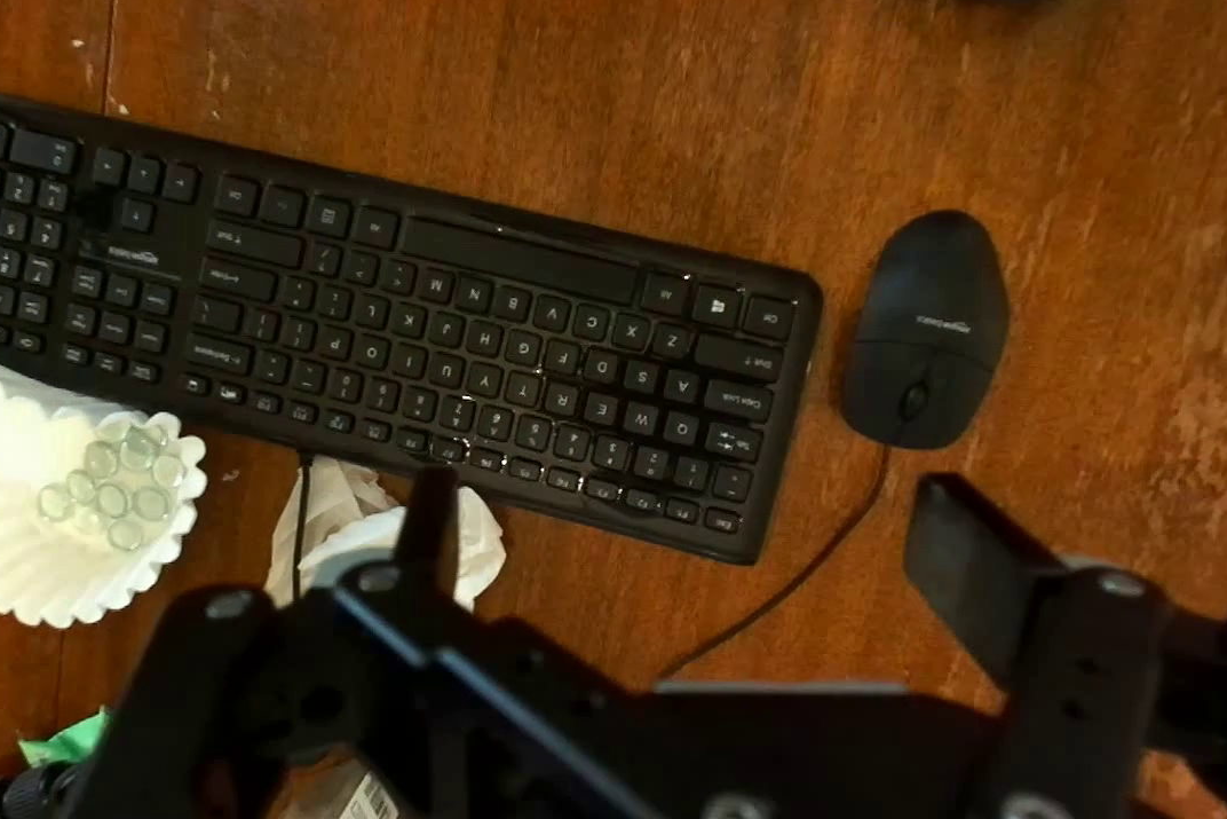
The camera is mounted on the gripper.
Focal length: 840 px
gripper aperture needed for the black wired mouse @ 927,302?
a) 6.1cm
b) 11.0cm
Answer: a) 6.1cm
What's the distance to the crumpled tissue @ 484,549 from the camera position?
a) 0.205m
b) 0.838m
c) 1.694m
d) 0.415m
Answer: d) 0.415m
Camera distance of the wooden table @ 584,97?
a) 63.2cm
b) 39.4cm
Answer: b) 39.4cm
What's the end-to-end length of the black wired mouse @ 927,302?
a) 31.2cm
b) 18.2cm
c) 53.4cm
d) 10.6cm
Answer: d) 10.6cm
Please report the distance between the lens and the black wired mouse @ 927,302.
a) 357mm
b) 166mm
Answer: a) 357mm
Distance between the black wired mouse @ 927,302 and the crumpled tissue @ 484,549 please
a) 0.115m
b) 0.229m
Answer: b) 0.229m
